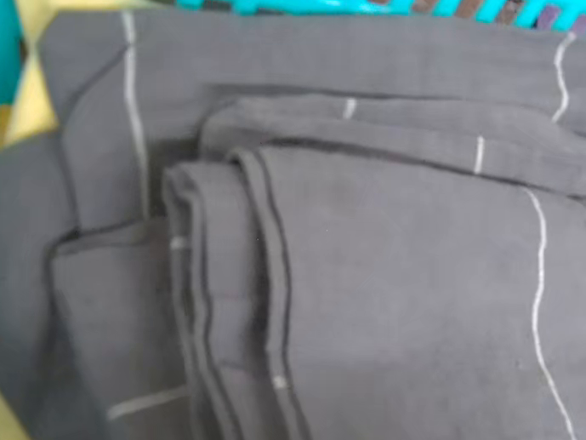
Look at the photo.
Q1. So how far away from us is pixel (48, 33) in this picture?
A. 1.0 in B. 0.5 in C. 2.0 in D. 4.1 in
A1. D

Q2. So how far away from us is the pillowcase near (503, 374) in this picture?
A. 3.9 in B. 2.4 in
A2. A

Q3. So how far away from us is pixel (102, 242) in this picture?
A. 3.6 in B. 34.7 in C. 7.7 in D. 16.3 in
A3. A

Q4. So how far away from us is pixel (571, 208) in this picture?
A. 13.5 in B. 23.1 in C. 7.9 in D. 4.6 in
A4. D

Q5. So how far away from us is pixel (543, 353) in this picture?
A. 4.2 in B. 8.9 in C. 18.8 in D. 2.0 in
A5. A

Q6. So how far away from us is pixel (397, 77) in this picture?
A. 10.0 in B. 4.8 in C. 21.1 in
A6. B

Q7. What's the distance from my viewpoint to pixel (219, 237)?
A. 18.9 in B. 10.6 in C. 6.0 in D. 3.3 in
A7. D

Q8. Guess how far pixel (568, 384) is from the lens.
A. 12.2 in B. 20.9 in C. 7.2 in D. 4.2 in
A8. D

